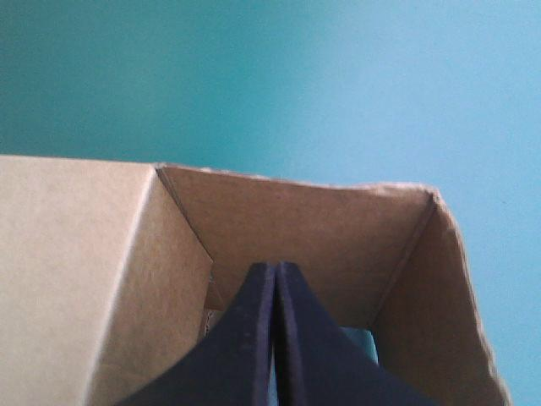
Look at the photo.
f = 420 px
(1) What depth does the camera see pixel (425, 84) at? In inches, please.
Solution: 13.7
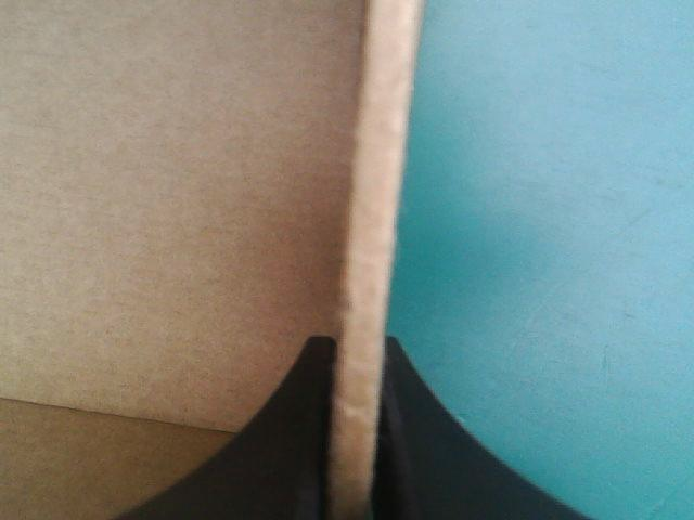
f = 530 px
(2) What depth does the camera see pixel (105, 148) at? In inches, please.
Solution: 6.1
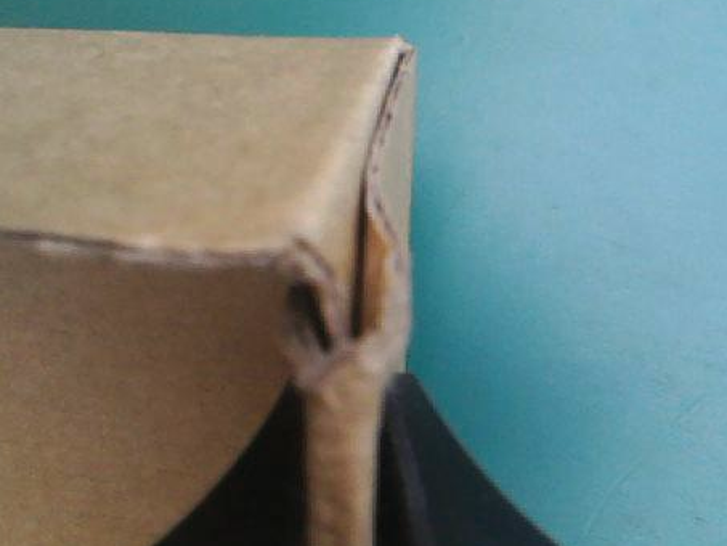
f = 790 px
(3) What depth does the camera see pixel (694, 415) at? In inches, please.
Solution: 8.5
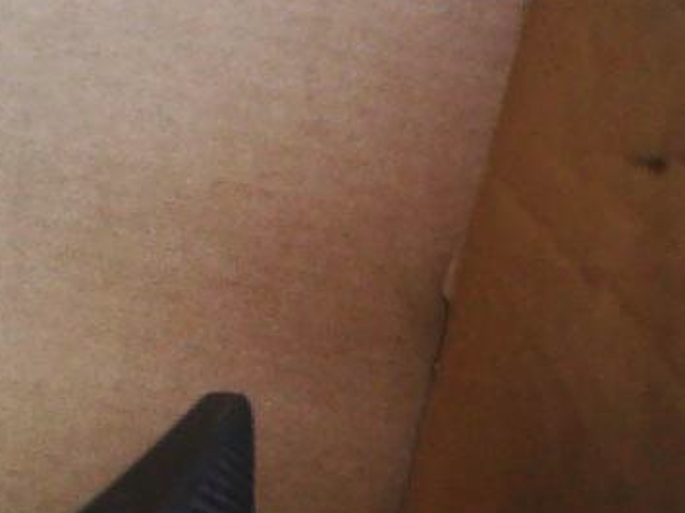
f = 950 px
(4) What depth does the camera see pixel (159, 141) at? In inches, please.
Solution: 5.6
